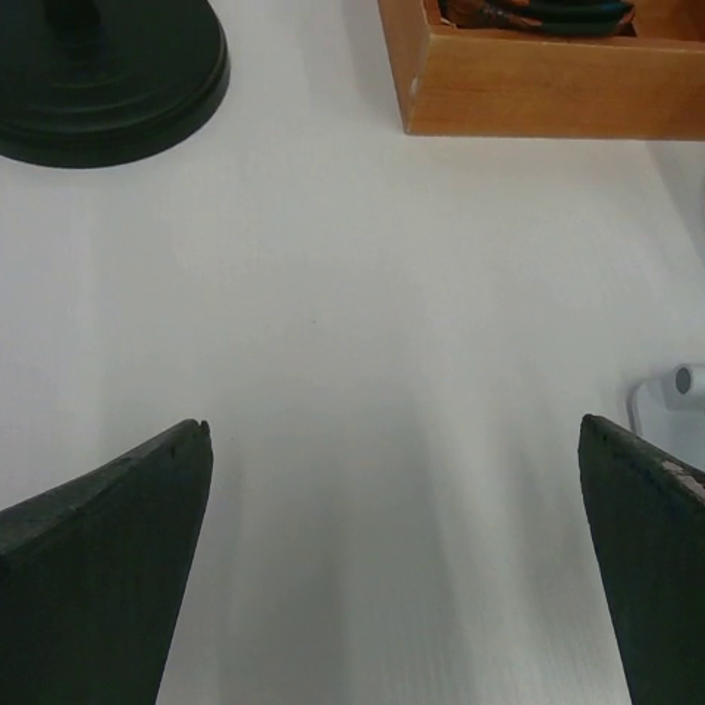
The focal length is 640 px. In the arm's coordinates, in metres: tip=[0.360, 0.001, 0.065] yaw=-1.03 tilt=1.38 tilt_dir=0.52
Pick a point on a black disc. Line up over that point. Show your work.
Black disc: pixel (74, 81)
Where the gripper would land: (370, 500)
Offset right in the picture ≈ -0.117 m
Offset up in the picture ≈ 0.146 m
Picture right, in the arm's axes = (cos(yaw), sin(yaw)) = (cos(-1.03), sin(-1.03)) = (0.515, -0.857)
Picture up, in the arm's axes = (-sin(yaw), cos(yaw)) = (0.857, 0.515)
Move = offset right × picture right + offset up × picture up = -0.117 × (0.515, -0.857) + 0.146 × (0.857, 0.515) = (0.065, 0.175) m
Target = tip + move = (0.360, 0.001) + (0.065, 0.175) = (0.425, 0.176) m
Length of the move = √(0.065² + 0.175²) = 0.187 m
Lined up to begin with (within 0.02 m)? 0.187 ≥ 0.02, so no
